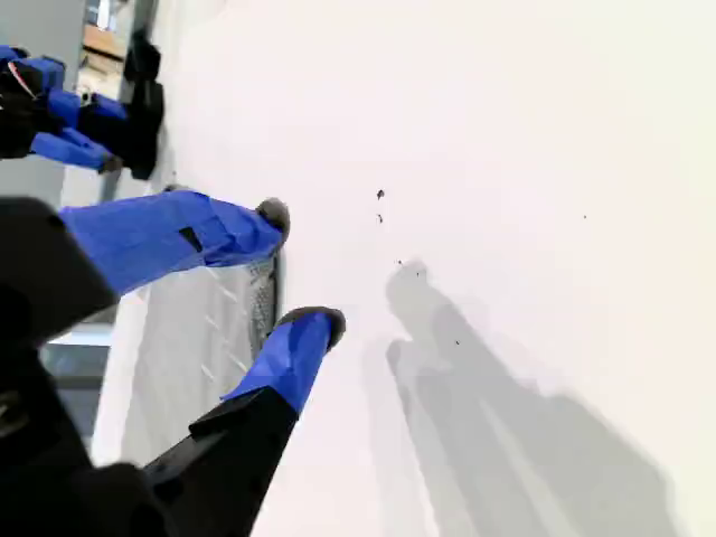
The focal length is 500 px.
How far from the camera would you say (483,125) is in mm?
145

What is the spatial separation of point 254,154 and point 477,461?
0.776ft

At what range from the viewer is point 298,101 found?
0.261 meters

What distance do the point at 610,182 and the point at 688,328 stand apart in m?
0.035

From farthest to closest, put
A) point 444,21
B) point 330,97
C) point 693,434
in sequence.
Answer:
point 330,97
point 444,21
point 693,434

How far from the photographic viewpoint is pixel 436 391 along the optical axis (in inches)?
5.80

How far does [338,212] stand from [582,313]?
0.120 metres

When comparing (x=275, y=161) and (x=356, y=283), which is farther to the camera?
(x=275, y=161)

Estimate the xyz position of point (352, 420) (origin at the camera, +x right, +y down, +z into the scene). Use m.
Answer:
(-0.003, 0.055, 0.182)

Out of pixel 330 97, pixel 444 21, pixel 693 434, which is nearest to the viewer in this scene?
pixel 693 434

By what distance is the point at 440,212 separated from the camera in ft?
0.515

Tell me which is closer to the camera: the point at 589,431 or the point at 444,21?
the point at 589,431

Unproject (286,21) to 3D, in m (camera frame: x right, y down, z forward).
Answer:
(-0.042, -0.139, 0.286)

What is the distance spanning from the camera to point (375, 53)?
0.200 m

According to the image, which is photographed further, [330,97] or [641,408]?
[330,97]

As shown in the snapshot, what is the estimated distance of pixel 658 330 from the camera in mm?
99

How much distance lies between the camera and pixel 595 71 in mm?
117

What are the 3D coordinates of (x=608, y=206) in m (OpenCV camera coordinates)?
(0.054, -0.013, 0.111)

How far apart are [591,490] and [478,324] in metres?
0.047

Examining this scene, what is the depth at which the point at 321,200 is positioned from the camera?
22.6cm

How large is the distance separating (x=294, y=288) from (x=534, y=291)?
5.35 inches

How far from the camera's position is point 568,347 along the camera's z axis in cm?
11.4

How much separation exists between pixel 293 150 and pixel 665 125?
7.37 inches
